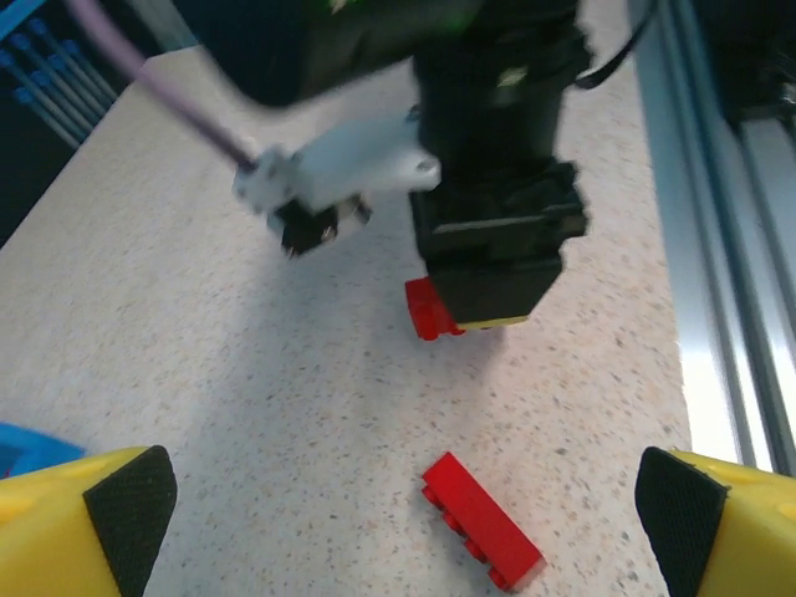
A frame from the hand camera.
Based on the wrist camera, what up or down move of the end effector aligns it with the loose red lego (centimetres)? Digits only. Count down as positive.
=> 12
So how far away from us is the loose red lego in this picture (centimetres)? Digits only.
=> 22
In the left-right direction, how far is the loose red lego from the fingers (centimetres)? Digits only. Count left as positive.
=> -4
